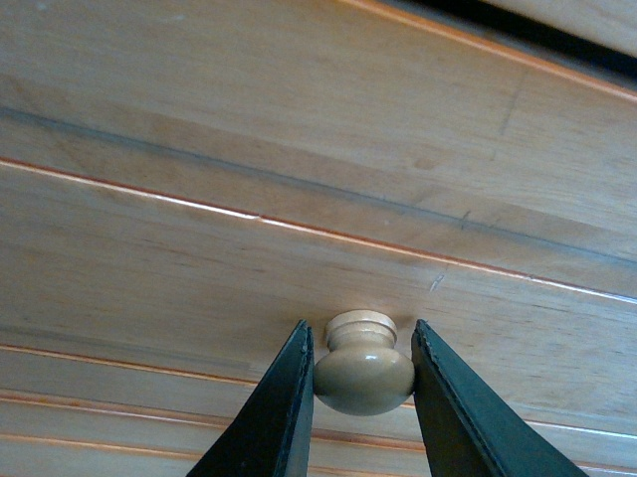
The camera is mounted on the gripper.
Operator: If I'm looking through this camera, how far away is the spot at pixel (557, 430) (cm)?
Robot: 15.0 centimeters from the camera.
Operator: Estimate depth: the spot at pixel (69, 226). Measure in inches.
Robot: Its depth is about 3.1 inches.
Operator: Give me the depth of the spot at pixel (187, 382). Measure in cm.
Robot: 12.7 centimeters.
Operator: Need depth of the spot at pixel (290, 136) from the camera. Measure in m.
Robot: The camera is 0.066 meters from the spot at pixel (290, 136).
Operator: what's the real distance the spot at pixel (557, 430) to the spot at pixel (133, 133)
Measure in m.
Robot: About 0.173 meters, straight-line.
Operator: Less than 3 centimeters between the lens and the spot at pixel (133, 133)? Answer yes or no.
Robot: no
